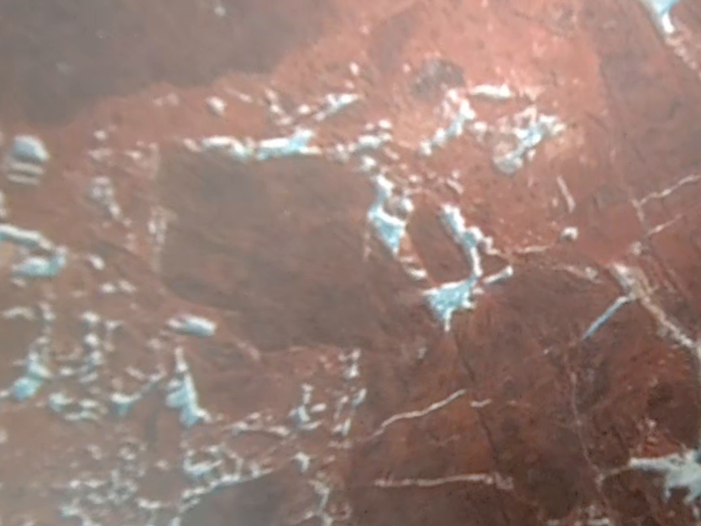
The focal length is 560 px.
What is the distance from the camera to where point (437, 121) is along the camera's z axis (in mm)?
91

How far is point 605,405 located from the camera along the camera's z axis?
86 mm

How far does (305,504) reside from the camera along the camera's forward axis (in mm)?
98

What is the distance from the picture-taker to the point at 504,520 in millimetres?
91

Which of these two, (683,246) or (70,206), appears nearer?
(683,246)

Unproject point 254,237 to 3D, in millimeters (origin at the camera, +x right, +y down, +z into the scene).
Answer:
(-14, -3, 98)

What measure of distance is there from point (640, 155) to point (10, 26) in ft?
0.32

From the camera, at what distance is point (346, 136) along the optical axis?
0.309ft

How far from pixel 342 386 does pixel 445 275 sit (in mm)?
24

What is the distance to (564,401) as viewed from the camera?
0.289ft

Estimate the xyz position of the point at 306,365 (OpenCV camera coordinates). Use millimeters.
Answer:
(-6, 16, 97)

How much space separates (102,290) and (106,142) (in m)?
0.02

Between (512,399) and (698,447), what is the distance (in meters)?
0.03

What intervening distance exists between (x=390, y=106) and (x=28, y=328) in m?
0.07

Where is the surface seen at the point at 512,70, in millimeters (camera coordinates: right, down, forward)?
(26, -29, 88)

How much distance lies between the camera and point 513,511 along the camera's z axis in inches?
3.57

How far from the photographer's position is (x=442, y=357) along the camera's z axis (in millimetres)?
92

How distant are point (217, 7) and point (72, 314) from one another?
0.165 feet

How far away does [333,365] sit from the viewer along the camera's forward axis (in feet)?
0.32
